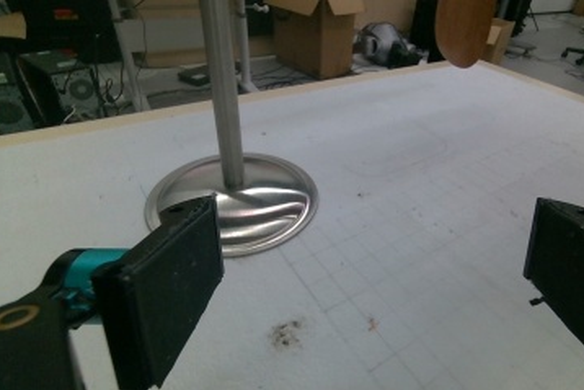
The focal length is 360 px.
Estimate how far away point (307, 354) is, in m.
0.213
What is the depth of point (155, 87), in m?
2.040
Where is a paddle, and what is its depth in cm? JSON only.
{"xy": [454, 38], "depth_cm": 25.1}
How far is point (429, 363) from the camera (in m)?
0.214
